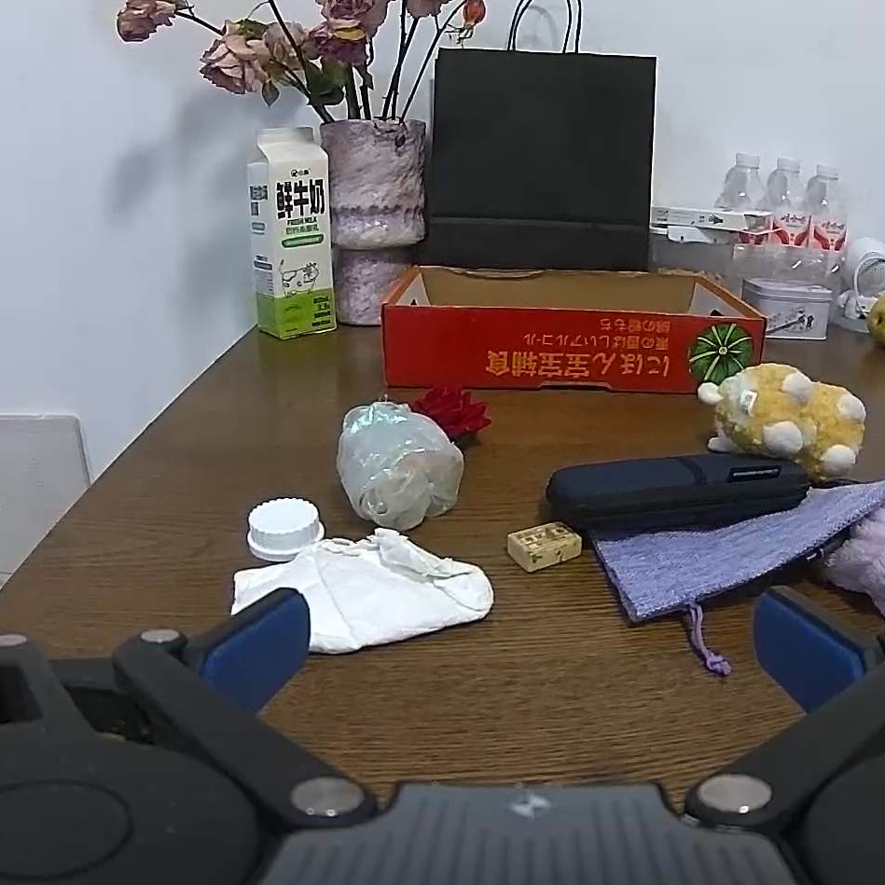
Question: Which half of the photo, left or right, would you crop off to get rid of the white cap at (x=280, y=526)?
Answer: left

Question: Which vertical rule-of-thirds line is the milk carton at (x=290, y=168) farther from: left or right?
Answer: right

